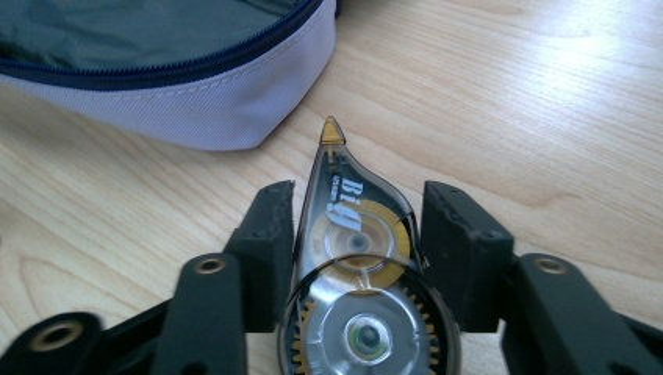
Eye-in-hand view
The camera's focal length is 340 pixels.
From the look of it, the correction tape dispenser seen at (355, 266) is 3.4 inches from the camera.
Of the case seen at (172, 71) and the point at (152, 233), nearest the camera position is the case seen at (172, 71).
The distance between the camera and the point at (52, 111) comes out to 6.1 inches.
From where the picture was taken, the point at (419, 139) is about 5.5 inches away.
